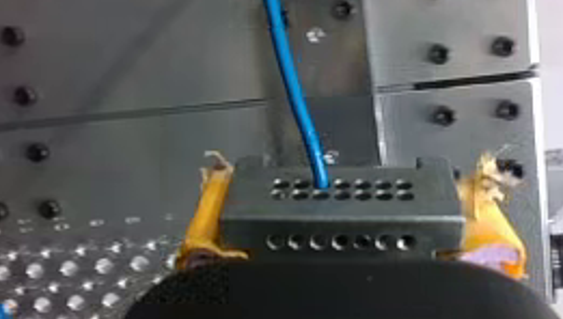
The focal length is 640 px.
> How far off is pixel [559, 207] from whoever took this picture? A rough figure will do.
Approximately 33 centimeters.
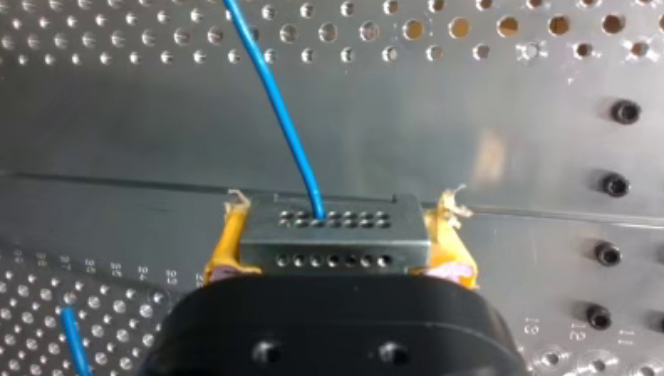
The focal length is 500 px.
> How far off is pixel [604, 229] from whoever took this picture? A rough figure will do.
Approximately 22 centimeters.
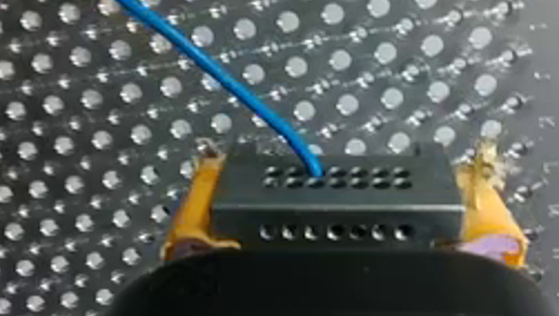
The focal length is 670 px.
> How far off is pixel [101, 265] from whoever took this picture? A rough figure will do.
Approximately 35 centimeters.
